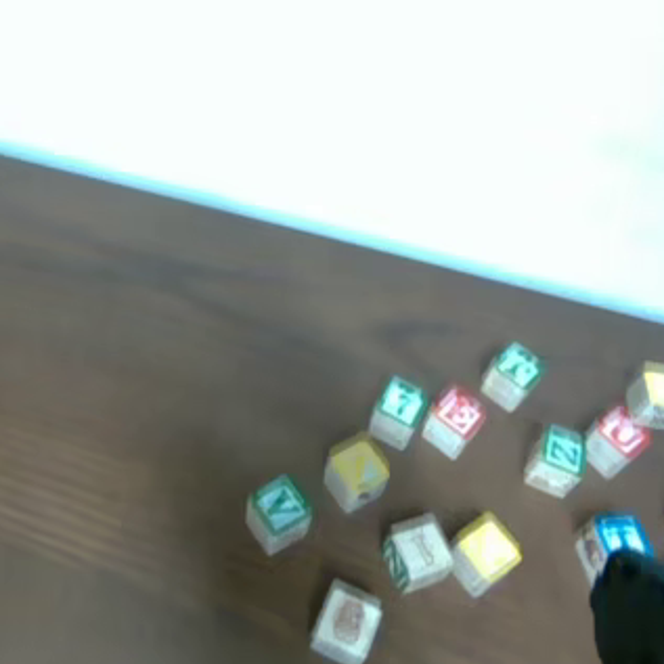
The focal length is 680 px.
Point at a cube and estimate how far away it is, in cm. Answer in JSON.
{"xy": [487, 549], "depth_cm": 41.8}
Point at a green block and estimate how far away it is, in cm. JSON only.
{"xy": [281, 503], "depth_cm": 42.5}
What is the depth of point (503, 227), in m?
0.57
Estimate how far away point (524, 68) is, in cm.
47.1
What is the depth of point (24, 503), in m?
0.44
